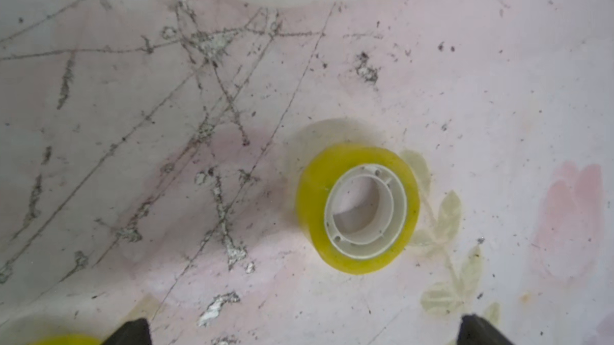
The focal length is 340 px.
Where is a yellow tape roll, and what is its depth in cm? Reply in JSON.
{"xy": [363, 246], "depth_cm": 14.0}
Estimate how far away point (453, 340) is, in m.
0.180
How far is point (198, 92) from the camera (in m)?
0.127
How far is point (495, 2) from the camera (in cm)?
16.2
